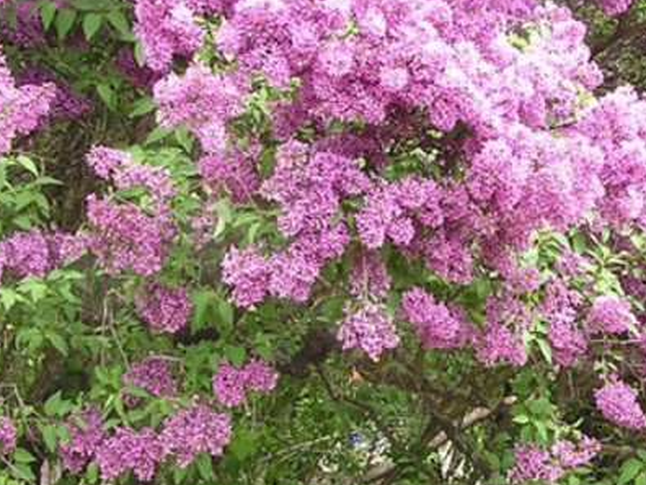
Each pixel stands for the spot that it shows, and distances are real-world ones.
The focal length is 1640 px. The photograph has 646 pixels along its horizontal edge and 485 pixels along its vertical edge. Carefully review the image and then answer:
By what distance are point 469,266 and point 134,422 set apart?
3.18 ft

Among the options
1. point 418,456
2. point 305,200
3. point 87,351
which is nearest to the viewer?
point 305,200

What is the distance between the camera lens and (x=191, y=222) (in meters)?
3.91

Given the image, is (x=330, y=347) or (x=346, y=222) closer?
(x=346, y=222)

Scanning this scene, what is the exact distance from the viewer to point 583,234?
4.55 m

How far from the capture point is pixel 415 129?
378cm

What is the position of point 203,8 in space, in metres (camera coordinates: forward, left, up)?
(4.13, 0.30, 0.58)

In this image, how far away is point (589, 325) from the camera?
436cm

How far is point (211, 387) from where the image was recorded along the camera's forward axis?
4.25 metres

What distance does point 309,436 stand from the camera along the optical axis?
7.33 meters

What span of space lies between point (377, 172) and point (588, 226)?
82 centimetres

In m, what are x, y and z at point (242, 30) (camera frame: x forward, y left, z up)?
(3.77, 0.18, 0.48)

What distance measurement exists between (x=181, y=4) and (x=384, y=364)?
4.74 feet

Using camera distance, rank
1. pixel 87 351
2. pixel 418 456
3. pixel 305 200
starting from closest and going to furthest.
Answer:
pixel 305 200
pixel 87 351
pixel 418 456

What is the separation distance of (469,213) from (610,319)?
74 cm

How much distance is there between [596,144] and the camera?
420cm

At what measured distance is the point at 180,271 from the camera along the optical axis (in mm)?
4086

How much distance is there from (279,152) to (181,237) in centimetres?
42

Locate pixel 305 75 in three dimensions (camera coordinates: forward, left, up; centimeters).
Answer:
(371, 4, 37)

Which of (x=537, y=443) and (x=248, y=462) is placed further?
(x=248, y=462)

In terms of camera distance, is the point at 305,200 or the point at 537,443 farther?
the point at 537,443

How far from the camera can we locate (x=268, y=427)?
21.8 ft

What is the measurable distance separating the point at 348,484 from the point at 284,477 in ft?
1.68
